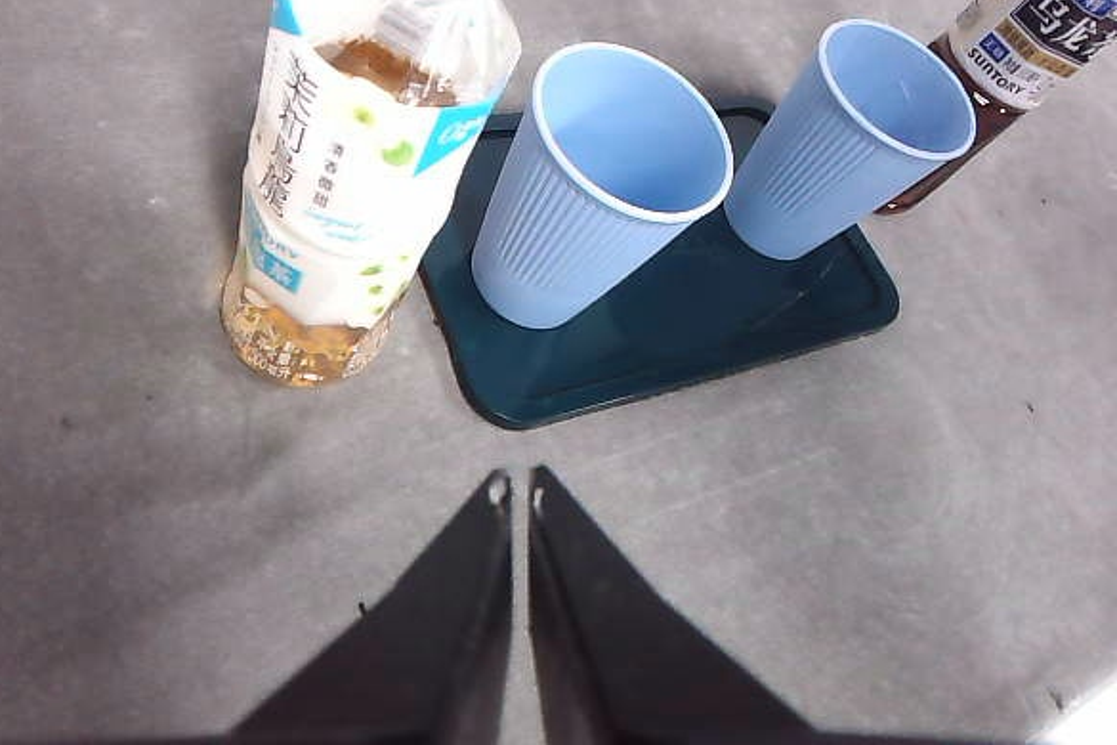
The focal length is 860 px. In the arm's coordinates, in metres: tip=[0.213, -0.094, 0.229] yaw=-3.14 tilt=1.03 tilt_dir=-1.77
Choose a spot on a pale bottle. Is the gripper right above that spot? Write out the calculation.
Pale bottle: pixel (358, 132)
Going straight down, the gripper lands at: (326, 743)
Gap right in the image ≈ -0.029 m, after correcting for the viewing angle (in raw pixels, the point is right of the landing spot)
Gap up in the image ≈ 0.108 m
Image right, in the arm's axes = (cos(yaw), sin(yaw)) = (cos(-3.14), sin(-3.14)) = (-1.000, -0.002)
Image up, in the arm's axes = (-sin(yaw), cos(yaw)) = (0.002, -1.000)
Move = gap right * image right + gap up * image up = -0.029 * (-1.000, -0.002) + 0.108 * (0.002, -1.000) = (0.029, -0.108) m
Target = tip + move = (0.213, -0.094) + (0.029, -0.108) = (0.242, -0.202) m
Length of the move = sqrt(0.029^2 + (-0.108)^2) = 0.112 m
Lined up (within 0.02 m)? 0.112 >= 0.02, so no
